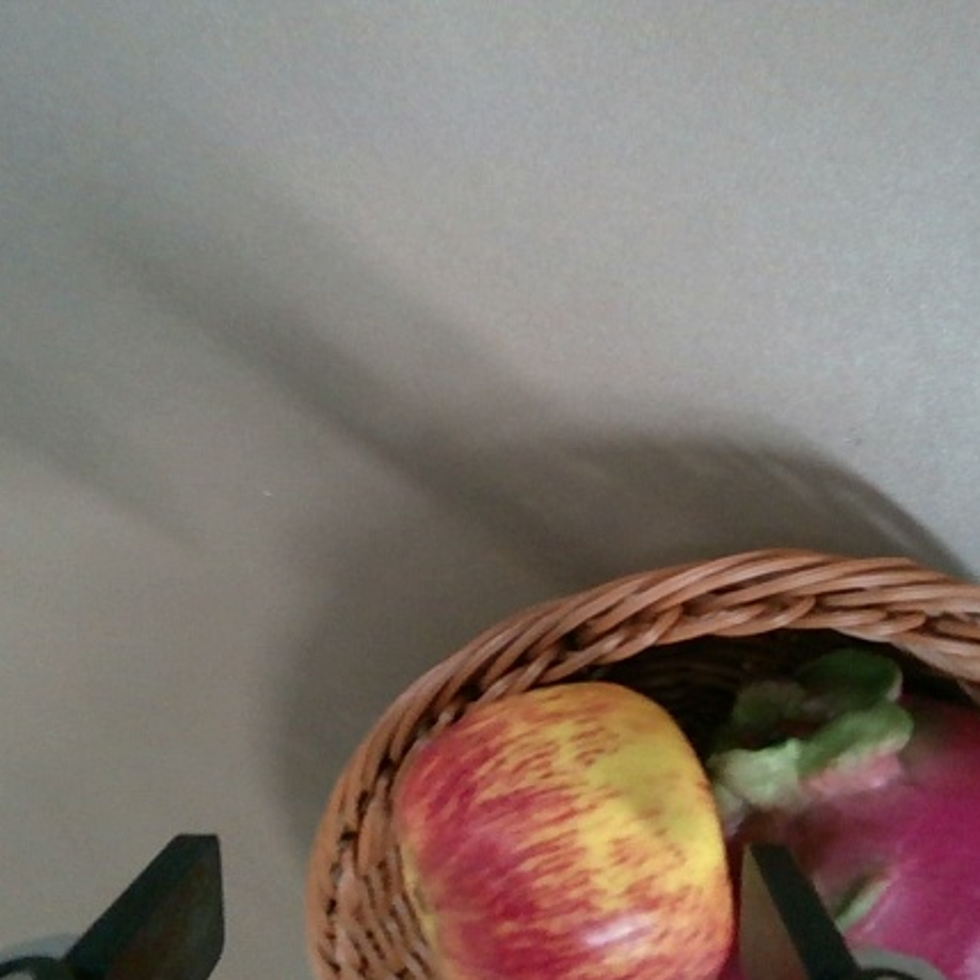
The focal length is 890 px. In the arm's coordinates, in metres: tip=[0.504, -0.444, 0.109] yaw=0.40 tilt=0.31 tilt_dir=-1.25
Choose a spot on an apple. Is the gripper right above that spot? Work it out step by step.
Apple: at (556, 816)
Going straight down, the gripper lands at: (483, 892)
Offset right in the picture ≈ 0.013 m
Offset up in the picture ≈ 0.014 m
Picture right, in the arm's axes = (cos(yaw), sin(yaw)) = (cos(0.40), sin(0.40)) = (0.921, 0.389)
Picture up, in the arm's axes = (-sin(yaw), cos(yaw)) = (-0.389, 0.921)
Move = offset right × picture right + offset up × picture up = 0.013 × (0.921, 0.389) + 0.014 × (-0.389, 0.921) = (0.007, 0.018) m
Goal = tip + move = (0.504, -0.444) + (0.007, 0.018) = (0.511, -0.426) m
Distance to move = √(0.007² + 0.018²) = 0.019 m
Lined up (within 0.02 m)? 0.019 < 0.02, so yes
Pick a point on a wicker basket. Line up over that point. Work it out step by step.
Wicker basket: at (681, 633)
Going straight down, the gripper lands at: (483, 892)
Offset right in the picture ≈ 0.042 m
Offset up in the picture ≈ 0.029 m
Picture right, in the arm's axes = (cos(yaw), sin(yaw)) = (cos(0.40), sin(0.40)) = (0.921, 0.389)
Picture up, in the arm's axes = (-sin(yaw), cos(yaw)) = (-0.389, 0.921)
Move = offset right × picture right + offset up × picture up = 0.042 × (0.921, 0.389) + 0.029 × (-0.389, 0.921) = (0.027, 0.043) m
Goal = tip + move = (0.504, -0.444) + (0.027, 0.043) = (0.531, -0.401) m
Distance to move = √(0.027² + 0.043²) = 0.051 m
Lined up before moving (within 0.02 m)? 0.051 ≥ 0.02, so no
